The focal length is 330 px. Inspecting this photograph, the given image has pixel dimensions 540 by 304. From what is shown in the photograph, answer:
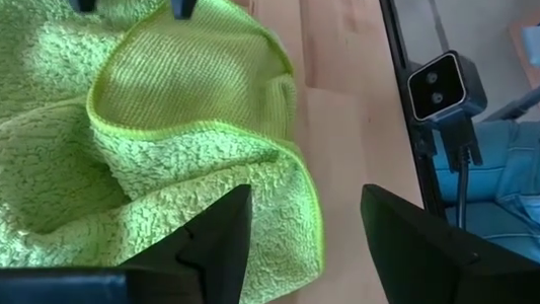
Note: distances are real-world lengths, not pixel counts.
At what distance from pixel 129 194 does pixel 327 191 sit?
116 mm

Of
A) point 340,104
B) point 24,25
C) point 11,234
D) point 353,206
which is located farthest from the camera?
point 340,104

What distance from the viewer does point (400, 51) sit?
0.30 metres

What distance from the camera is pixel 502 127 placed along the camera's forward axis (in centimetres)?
56.1

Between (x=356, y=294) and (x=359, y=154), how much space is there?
9.2 centimetres

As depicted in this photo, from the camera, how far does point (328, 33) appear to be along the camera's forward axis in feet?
0.87

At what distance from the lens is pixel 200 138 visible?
15.7 centimetres

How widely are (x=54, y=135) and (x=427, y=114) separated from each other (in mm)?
238

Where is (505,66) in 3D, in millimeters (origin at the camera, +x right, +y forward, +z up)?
(1564, 2090, 569)

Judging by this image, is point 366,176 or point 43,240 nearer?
point 43,240

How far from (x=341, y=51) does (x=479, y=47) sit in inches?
91.12

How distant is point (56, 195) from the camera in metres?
0.14

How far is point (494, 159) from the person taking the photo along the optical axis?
54.2 centimetres

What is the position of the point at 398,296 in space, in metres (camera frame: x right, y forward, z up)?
(0.032, 0.082, -0.036)

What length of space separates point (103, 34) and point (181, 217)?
0.359ft

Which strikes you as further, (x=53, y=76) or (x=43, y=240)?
(x=53, y=76)

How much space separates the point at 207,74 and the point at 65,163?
0.264 feet

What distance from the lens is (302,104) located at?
226mm

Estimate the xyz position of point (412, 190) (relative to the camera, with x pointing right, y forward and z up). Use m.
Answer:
(0.107, 0.241, -0.028)

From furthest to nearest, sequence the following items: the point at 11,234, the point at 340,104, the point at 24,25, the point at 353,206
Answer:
the point at 340,104
the point at 353,206
the point at 24,25
the point at 11,234

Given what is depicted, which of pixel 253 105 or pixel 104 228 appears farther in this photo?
pixel 253 105

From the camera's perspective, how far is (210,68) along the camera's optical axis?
182 mm

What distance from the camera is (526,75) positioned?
6.773 feet
